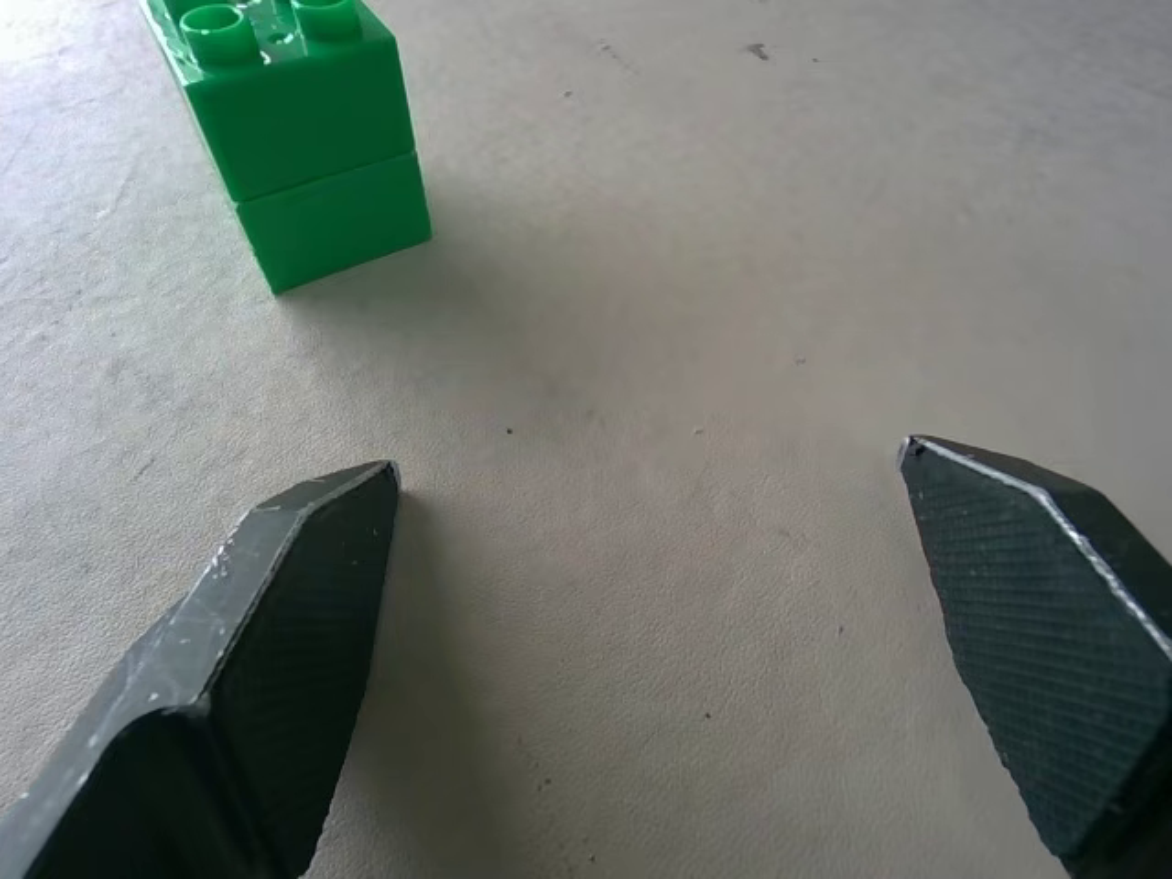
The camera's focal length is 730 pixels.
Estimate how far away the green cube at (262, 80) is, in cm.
10.3
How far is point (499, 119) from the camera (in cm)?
16.4
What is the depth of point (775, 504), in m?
0.11
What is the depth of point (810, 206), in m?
0.15
